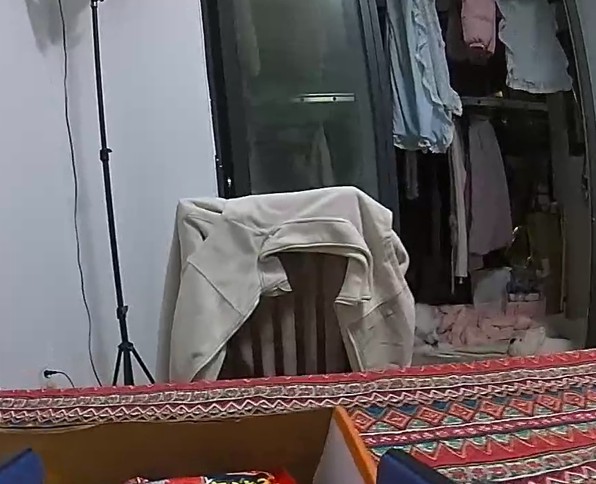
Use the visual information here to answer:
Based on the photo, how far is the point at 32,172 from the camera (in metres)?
1.476

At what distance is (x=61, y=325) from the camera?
1.556 metres

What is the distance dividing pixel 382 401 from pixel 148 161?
4.871 feet

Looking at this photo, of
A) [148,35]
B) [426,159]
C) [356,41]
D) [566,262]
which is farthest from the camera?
[566,262]

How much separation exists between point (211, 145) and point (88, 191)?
1.578ft

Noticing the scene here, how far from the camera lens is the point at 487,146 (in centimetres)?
326.3

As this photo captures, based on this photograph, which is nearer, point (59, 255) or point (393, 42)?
point (59, 255)

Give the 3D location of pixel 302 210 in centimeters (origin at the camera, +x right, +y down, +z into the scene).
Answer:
(1.0, -7.2, 116.7)

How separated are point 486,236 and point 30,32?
9.511ft

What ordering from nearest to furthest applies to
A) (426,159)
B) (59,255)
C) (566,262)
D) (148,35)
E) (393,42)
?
(59,255), (148,35), (393,42), (426,159), (566,262)

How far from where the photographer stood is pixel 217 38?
192.1cm

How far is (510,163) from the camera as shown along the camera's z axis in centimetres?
353.3

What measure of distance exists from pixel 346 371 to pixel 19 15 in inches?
60.39

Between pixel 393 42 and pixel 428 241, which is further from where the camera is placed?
pixel 428 241

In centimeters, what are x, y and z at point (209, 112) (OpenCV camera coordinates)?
(-31.8, -49.4, 188.5)

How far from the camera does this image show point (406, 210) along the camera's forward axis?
3242mm

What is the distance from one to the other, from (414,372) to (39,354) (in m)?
1.223

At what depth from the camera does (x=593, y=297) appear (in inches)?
88.41

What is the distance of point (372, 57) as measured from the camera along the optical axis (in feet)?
6.587

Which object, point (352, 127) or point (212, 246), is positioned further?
point (352, 127)

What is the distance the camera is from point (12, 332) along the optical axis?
4.131 feet

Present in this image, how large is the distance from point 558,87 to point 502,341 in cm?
160.2

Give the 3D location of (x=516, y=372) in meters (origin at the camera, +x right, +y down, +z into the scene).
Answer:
(0.282, 0.151, 0.597)
